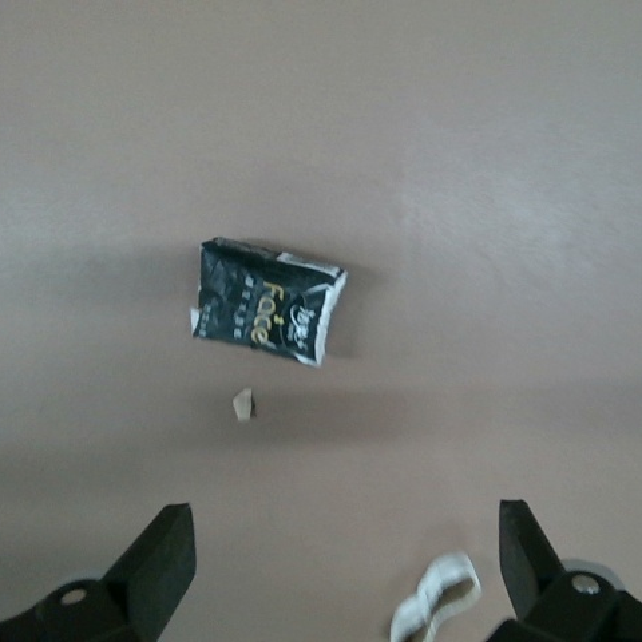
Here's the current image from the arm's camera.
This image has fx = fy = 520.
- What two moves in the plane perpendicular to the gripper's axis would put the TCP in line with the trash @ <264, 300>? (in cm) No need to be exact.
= left 5, then up 6
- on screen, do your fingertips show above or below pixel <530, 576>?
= above
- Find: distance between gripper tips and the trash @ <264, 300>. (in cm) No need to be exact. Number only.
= 14
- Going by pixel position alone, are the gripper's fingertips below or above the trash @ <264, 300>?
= below
